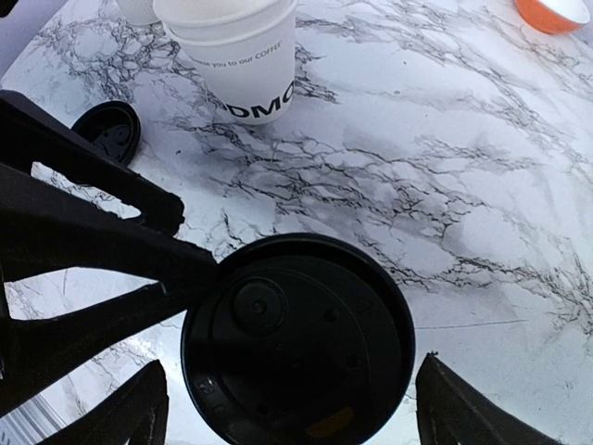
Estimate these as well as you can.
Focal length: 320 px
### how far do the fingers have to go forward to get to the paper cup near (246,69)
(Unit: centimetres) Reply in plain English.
Estimated 14.5 centimeters.

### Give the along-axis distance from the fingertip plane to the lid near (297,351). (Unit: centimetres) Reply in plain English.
Close to 0.7 centimeters.

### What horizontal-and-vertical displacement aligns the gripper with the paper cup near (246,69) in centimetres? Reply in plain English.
You'd go 2.7 centimeters to the left and 9.2 centimeters up.

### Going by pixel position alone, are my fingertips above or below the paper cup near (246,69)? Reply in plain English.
The fingertips appear below the paper cup near (246,69) in the shot.

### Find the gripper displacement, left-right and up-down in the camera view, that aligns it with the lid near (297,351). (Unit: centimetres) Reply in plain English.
Roughly 0.2 centimeters to the right and 0.7 centimeters up.

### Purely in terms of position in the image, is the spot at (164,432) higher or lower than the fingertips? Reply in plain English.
The spot at (164,432) is lower in the image.

